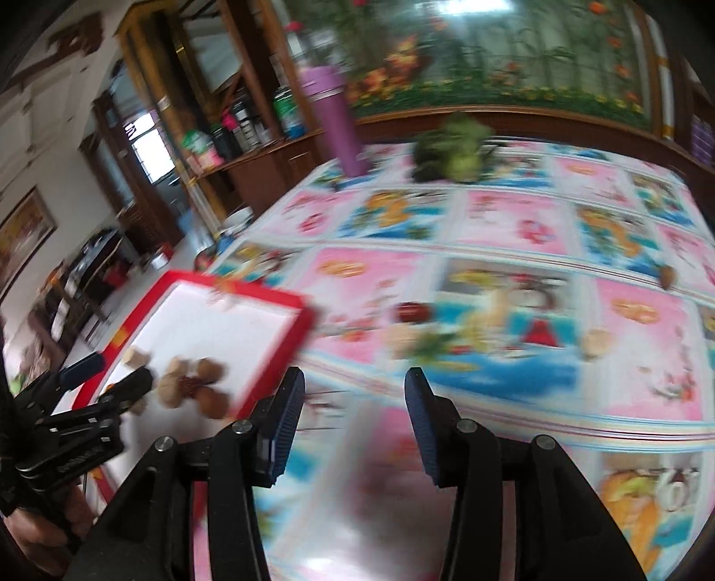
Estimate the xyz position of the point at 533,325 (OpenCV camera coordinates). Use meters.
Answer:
(0.131, 0.017, 0.170)

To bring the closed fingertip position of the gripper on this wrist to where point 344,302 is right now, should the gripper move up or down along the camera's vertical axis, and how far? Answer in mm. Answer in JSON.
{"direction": "up", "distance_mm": 36}

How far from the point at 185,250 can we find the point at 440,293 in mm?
3268

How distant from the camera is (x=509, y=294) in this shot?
0.642ft

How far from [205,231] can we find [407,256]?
2342 mm

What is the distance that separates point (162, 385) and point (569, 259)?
0.391 meters

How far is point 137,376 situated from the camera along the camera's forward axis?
0.449ft

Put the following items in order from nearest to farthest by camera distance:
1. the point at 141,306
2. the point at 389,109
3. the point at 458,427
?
the point at 458,427, the point at 141,306, the point at 389,109

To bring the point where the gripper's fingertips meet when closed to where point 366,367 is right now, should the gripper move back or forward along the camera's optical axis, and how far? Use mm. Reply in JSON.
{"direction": "forward", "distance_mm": 64}

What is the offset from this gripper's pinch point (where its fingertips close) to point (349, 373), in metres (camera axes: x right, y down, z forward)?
(-0.004, 0.015, 0.064)

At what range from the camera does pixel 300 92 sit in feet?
3.586

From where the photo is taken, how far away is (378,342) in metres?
0.205

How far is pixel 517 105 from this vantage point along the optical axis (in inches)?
30.87

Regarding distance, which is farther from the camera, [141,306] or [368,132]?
[368,132]

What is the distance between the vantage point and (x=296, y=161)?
4.345ft

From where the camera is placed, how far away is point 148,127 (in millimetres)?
3186

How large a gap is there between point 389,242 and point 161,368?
0.284 metres

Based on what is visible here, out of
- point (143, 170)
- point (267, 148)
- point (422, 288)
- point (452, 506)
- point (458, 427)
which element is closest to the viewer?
point (458, 427)

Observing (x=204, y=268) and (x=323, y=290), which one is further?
(x=204, y=268)

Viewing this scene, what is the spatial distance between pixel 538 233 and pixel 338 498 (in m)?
0.292

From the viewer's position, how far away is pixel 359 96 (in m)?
1.054

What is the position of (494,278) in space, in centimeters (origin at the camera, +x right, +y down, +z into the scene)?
(11.8, -2.0, 21.2)

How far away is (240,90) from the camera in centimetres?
137.2

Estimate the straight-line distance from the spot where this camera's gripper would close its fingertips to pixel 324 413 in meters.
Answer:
0.064

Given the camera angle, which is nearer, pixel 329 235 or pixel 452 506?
pixel 452 506

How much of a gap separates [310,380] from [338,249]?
0.162 meters

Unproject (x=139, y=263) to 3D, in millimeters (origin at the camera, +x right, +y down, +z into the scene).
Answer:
(-2854, -512, 2811)
